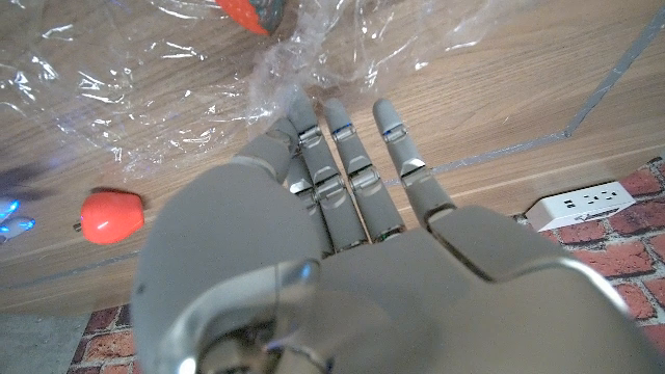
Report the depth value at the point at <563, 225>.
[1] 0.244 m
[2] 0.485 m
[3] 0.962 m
2
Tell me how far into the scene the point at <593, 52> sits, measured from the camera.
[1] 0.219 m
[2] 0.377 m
1
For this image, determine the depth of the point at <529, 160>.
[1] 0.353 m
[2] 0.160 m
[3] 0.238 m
1
